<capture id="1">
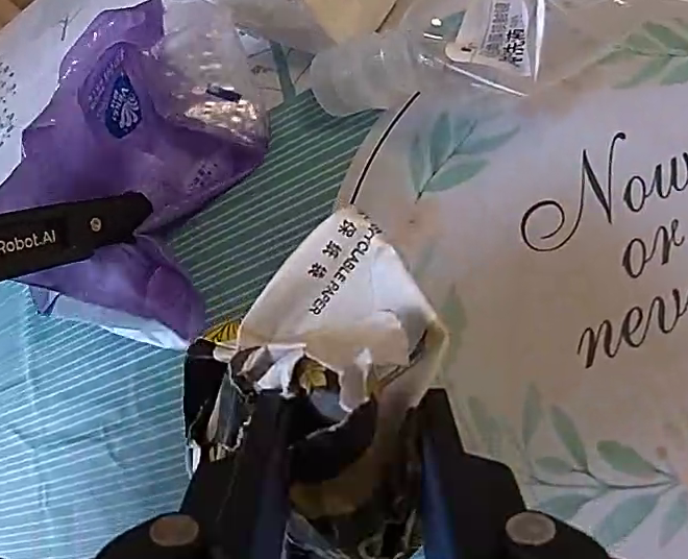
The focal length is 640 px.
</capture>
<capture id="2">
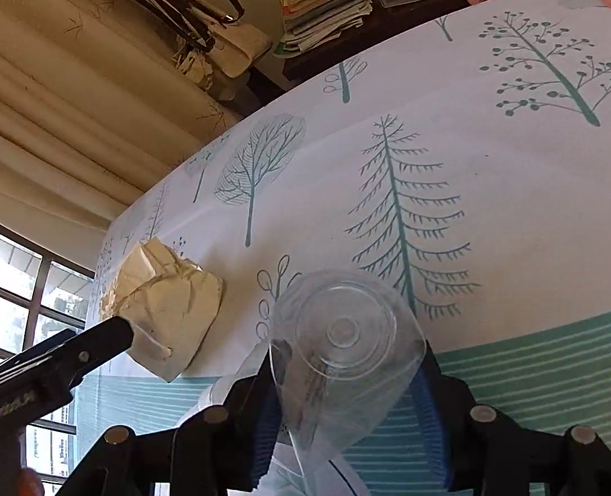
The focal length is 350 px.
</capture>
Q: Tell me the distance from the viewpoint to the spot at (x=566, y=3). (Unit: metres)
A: 0.157
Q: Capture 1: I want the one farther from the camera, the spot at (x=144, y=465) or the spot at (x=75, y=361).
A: spot at (x=75, y=361)
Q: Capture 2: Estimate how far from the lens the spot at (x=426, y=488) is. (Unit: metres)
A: 0.115
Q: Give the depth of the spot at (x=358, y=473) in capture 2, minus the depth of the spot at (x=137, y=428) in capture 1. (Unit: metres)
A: -0.111
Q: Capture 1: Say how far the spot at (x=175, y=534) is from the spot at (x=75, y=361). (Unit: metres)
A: 0.224
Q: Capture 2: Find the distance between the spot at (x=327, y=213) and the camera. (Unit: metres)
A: 0.215
